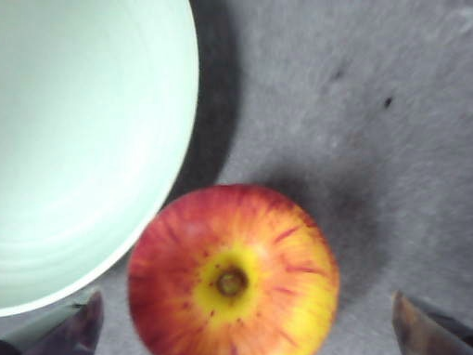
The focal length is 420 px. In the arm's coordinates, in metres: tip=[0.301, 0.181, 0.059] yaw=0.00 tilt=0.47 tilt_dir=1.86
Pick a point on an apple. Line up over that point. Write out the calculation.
Apple: at (236, 276)
Spot straight below the gripper: (250, 302)
Offset right in the image ≈ -0.003 m
Offset up in the image ≈ 0.008 m
Image right, in the arm's axes = (cos(yaw), sin(yaw)) = (cos(0.00), sin(0.00)) = (1.000, 0.000)
Image up, in the arm's axes = (-sin(yaw), cos(yaw)) = (0.000, 1.000)
Move = offset right × image right + offset up × image up = -0.003 × (1.000, 0.000) + 0.008 × (0.000, 1.000) = (-0.003, 0.008) m
Target = tip + move = (0.301, 0.181) + (-0.003, 0.008) = (0.298, 0.189) m
Distance to move = √((-0.003)² + 0.008²) = 0.009 m
Lined up before the move (within 0.02 m)? 0.009 < 0.02, so yes
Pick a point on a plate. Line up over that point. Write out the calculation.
Plate: at (72, 95)
Spot straight below the gripper: (250, 302)
Offset right in the image ≈ -0.094 m
Offset up in the image ≈ 0.090 m
Image right, in the arm's axes = (cos(yaw), sin(yaw)) = (cos(0.00), sin(0.00)) = (1.000, 0.000)
Image up, in the arm's axes = (-sin(yaw), cos(yaw)) = (0.000, 1.000)
Move = offset right × image right + offset up × image up = -0.094 × (1.000, 0.000) + 0.090 × (0.000, 1.000) = (-0.094, 0.090) m
Target = tip + move = (0.301, 0.181) + (-0.094, 0.090) = (0.207, 0.271) m
Distance to move = √((-0.094)² + 0.090²) = 0.130 m
Lined up before the move (within 0.02 m)? 0.130 ≥ 0.02, so no
